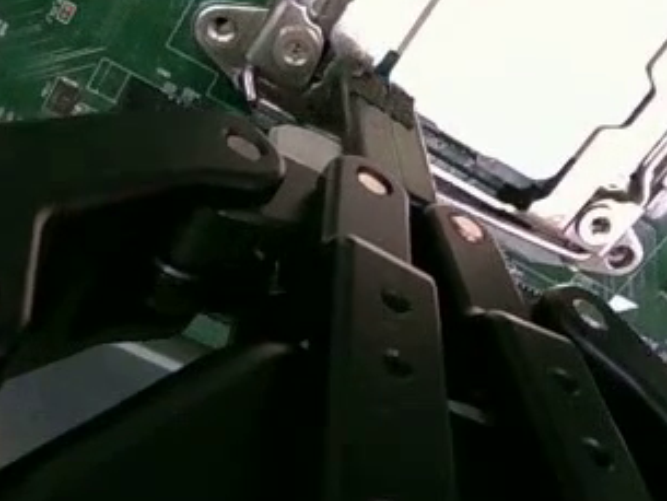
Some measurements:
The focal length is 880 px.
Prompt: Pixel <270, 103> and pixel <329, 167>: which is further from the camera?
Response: Pixel <270, 103>.

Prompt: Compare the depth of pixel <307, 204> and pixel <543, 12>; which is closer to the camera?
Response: Pixel <307, 204>.

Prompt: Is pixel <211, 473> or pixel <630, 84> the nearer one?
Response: Pixel <211, 473>.

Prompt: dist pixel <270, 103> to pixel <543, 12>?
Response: 1.9 inches.

